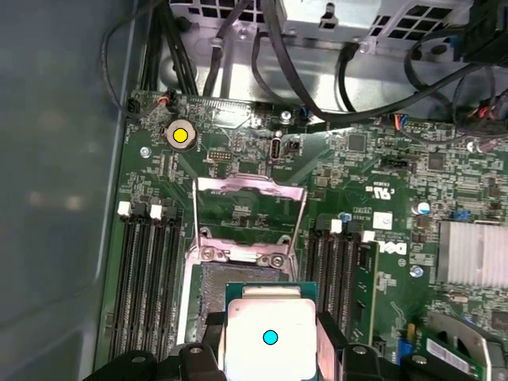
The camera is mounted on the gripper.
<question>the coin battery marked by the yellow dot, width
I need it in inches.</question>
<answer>approx. 0.8 inches</answer>
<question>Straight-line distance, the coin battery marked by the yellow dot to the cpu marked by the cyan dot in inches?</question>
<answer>approx. 5.5 inches</answer>
